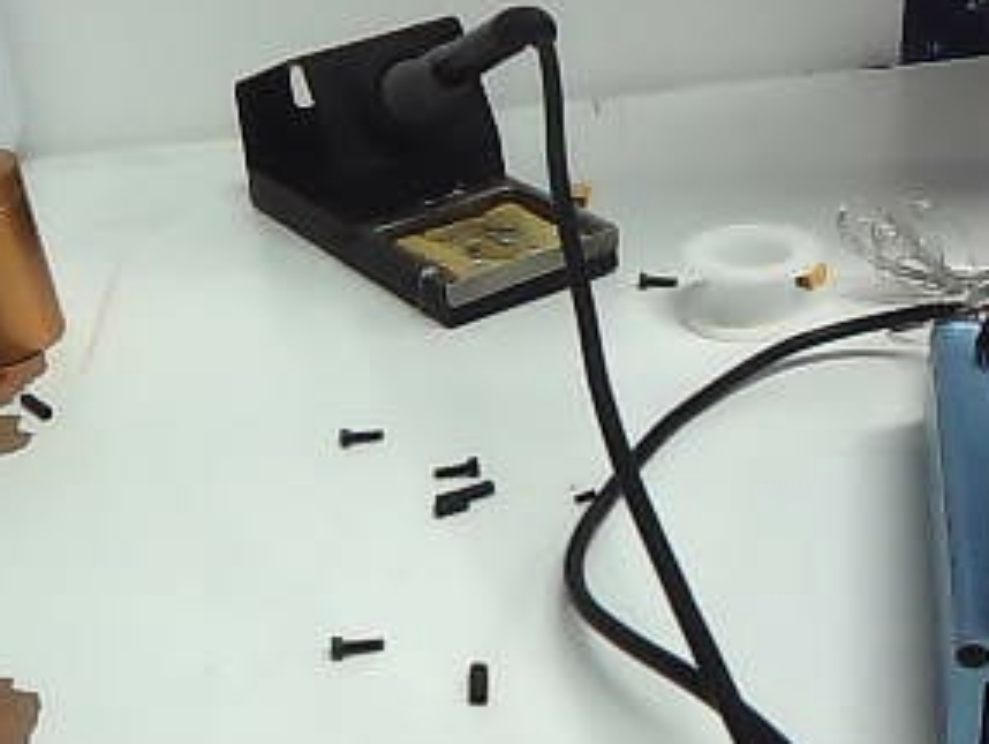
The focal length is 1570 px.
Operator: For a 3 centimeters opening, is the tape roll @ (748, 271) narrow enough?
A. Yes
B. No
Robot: B
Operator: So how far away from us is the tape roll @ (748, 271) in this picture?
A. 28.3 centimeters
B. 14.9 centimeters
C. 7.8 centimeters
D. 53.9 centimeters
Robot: D
